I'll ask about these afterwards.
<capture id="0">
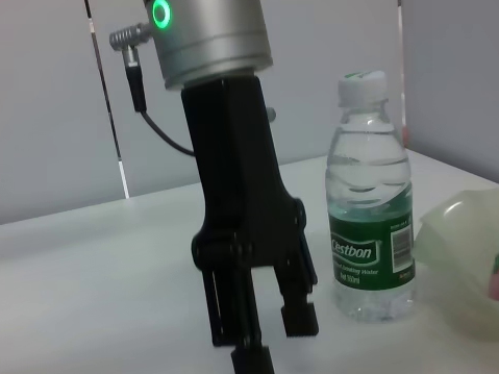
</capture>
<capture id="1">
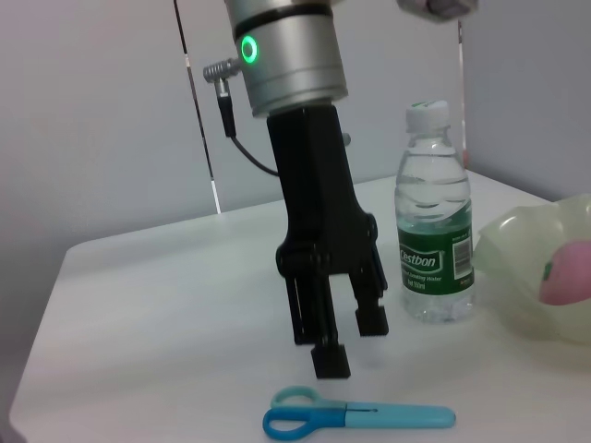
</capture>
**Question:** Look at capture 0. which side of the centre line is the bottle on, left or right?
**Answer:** Right.

